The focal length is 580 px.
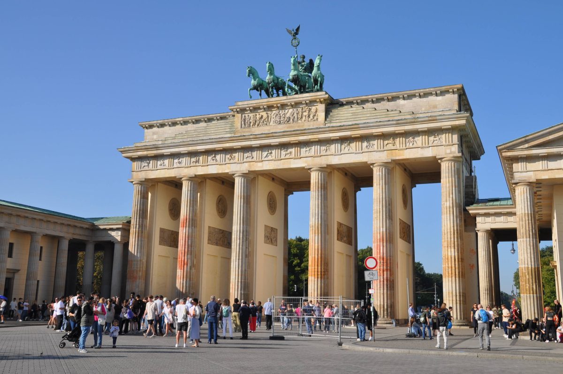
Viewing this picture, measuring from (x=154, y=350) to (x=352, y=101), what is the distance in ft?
91.8

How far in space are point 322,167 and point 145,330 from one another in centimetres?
1815

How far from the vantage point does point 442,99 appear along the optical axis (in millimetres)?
40219

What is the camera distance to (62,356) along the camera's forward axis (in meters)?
16.7

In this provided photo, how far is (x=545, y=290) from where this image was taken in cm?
7575

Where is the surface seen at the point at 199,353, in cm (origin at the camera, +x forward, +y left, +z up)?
(1820, 257, -522)

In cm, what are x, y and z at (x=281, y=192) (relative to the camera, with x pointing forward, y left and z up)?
(5059, -2, -49)

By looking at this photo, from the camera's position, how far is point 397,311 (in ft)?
130

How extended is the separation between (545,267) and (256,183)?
4899cm

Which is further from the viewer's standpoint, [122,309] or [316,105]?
[316,105]

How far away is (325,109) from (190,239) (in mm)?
14583

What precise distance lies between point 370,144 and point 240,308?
760 inches

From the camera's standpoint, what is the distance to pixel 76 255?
58.9m

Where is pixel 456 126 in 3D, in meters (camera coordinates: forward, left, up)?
(38.00, -11.47, 3.96)

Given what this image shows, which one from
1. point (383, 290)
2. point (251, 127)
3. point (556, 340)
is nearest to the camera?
point (556, 340)

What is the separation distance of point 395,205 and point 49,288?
31.2 metres

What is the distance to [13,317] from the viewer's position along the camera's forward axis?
44.2m

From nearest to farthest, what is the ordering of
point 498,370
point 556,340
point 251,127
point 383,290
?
point 498,370 → point 556,340 → point 383,290 → point 251,127

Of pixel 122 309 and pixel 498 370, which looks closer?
pixel 498 370

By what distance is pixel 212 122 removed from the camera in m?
47.9

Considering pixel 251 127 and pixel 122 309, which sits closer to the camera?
pixel 122 309

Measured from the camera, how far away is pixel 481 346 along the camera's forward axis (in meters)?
20.1

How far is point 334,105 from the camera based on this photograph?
43.4m
